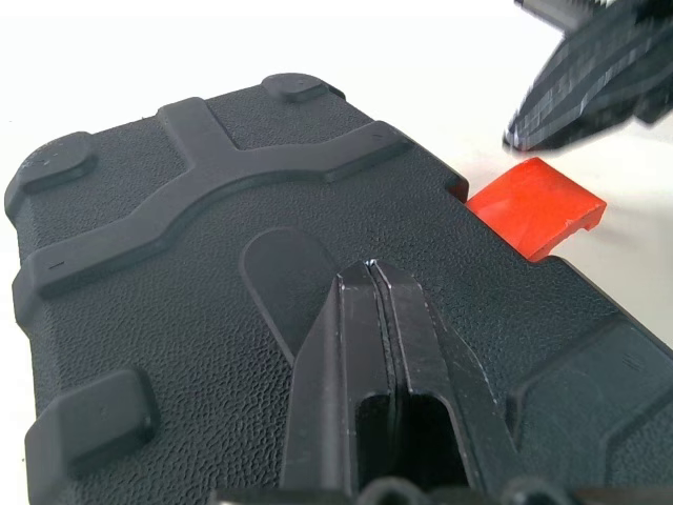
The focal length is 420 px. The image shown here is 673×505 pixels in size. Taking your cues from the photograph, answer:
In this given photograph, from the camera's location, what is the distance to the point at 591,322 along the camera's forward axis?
0.317 ft

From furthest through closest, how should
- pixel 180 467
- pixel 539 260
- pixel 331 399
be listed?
1. pixel 539 260
2. pixel 180 467
3. pixel 331 399

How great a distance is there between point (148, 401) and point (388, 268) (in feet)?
0.177

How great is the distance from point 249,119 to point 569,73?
3.90 inches

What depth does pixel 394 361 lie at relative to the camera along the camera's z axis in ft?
0.195

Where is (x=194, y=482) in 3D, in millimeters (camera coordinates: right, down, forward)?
(-26, 42, 75)

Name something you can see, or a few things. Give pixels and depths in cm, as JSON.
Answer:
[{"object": "textured lid", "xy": [211, 211], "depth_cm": 11.4}]

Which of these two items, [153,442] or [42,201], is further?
[42,201]

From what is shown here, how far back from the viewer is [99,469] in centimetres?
7.6

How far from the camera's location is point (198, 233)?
11.0cm

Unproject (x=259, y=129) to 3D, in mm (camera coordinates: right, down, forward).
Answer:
(-25, -41, 138)

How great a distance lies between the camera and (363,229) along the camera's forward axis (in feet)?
0.368

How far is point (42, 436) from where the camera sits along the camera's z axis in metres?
0.080

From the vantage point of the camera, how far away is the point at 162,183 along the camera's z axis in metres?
0.123

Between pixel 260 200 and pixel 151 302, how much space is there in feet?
0.130

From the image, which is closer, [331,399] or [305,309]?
[331,399]

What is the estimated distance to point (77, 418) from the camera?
7.9cm

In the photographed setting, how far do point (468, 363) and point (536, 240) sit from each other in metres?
0.063
